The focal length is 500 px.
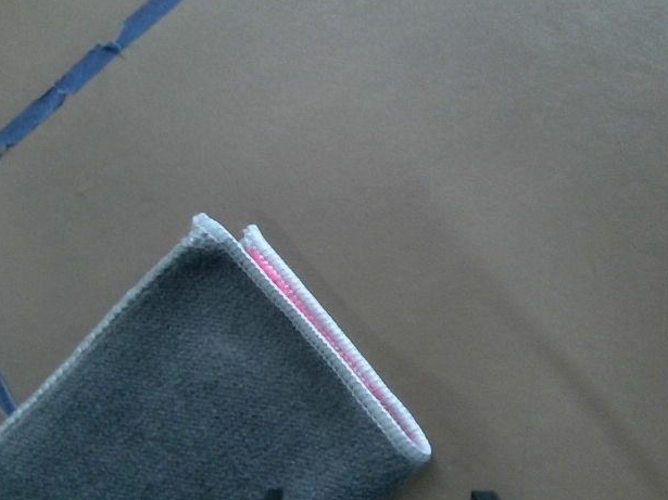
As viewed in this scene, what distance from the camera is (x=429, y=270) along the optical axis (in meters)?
0.20

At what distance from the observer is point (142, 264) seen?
0.692 ft

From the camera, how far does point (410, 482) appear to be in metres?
0.19

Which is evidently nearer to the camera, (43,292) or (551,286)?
(551,286)

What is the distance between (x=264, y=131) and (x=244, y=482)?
14.0 cm

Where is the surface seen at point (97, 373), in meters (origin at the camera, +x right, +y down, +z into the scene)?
(-0.095, 0.050, 0.203)

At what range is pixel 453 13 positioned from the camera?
198 mm

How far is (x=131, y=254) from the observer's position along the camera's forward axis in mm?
212

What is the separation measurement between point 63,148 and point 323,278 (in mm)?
127

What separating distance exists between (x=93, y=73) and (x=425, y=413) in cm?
19.9

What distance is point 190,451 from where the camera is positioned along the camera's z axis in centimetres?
19.8

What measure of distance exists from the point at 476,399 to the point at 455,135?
103mm

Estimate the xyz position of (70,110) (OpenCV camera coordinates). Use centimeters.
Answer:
(-11.5, -6.1, 21.7)

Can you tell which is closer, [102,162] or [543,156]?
[543,156]

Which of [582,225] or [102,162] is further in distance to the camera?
[102,162]

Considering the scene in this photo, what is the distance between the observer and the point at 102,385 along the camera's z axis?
0.663ft

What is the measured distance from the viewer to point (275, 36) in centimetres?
20.7

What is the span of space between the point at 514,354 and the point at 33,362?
0.651 ft

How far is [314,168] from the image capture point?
0.667ft

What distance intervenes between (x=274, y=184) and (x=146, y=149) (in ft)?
0.19

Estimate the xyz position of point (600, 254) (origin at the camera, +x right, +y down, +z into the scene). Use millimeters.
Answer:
(100, 2, 188)
